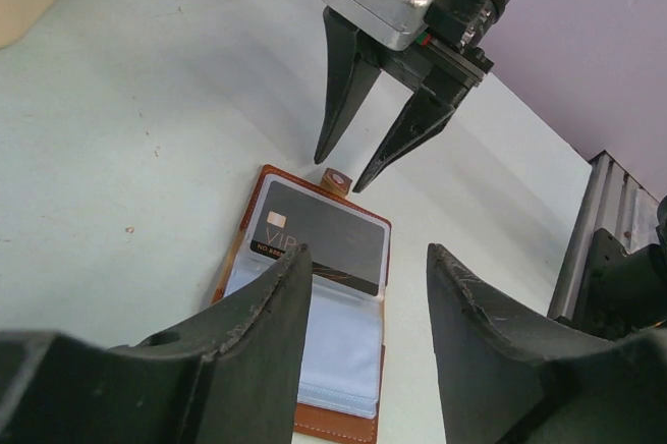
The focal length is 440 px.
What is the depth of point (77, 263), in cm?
21.0
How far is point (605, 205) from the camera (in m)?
0.547
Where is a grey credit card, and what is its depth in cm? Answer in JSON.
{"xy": [302, 219], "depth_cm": 27.6}
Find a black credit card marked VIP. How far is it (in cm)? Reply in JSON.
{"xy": [324, 271], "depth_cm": 26.3}
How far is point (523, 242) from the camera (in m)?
0.413
